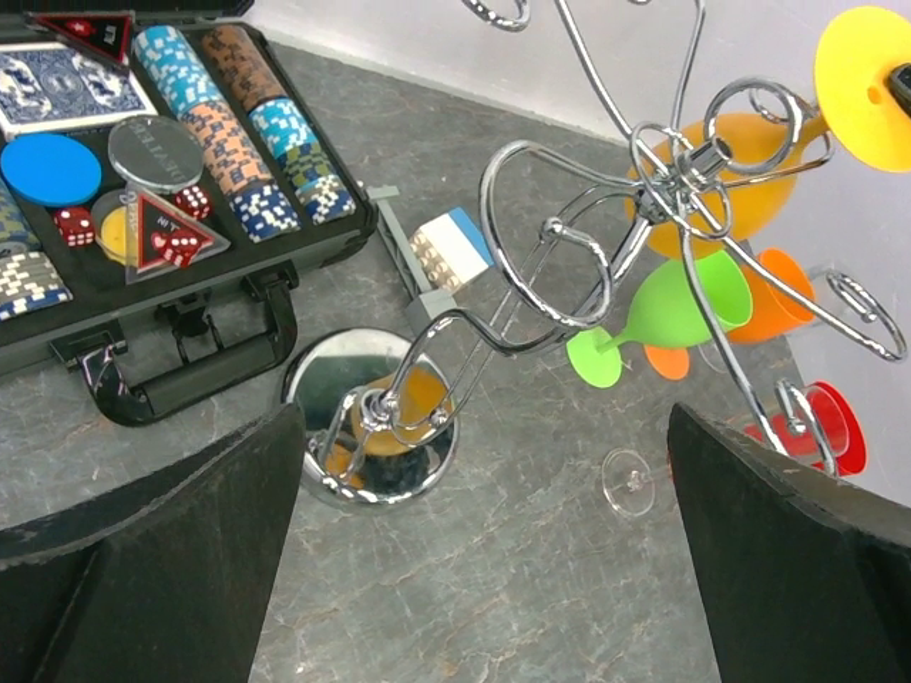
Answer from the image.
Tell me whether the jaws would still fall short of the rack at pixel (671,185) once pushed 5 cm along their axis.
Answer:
Yes.
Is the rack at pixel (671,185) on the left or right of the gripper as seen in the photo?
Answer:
Right.
